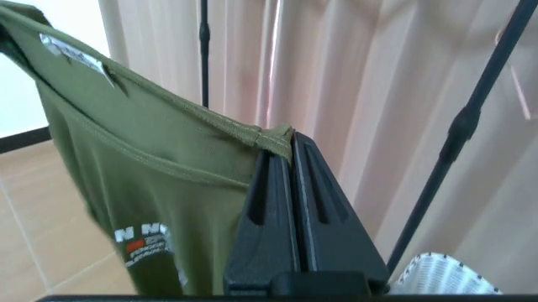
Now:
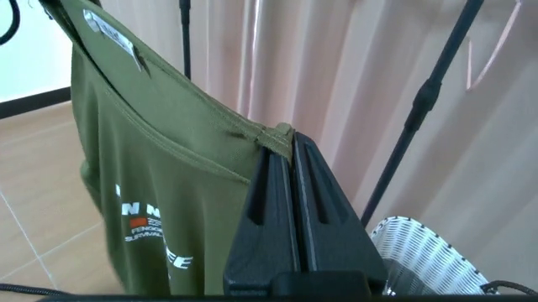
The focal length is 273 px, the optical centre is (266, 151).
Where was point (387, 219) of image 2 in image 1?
[419, 256]
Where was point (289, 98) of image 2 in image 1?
[308, 127]
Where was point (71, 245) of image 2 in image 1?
[82, 280]
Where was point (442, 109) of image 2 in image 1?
[474, 137]
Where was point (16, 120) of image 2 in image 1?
[37, 151]
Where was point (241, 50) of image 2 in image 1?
[259, 81]
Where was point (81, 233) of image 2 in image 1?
[92, 267]
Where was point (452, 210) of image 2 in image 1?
[492, 247]
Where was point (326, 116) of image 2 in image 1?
[347, 145]
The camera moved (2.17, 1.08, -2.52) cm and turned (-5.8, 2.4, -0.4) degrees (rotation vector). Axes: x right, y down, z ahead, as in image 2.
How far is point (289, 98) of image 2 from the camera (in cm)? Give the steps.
Same point in image 1: (308, 127)
Lens distortion: small
Corrected for the turn = (308, 127) rotated by (5.8, -2.4, 0.4) degrees = (297, 99)
Disparity in x = 297 - 289 = 8 px, too small to triangulate
Depth by eye ≈ 82.8 cm
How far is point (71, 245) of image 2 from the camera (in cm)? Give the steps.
Same point in image 1: (82, 280)
Lens distortion: small
Corrected for the turn = (82, 280) rotated by (5.8, -2.4, 0.4) degrees = (72, 250)
Disparity in y = 250 - 245 = 5 px, too small to triangulate
Depth by eye ≈ 98.7 cm
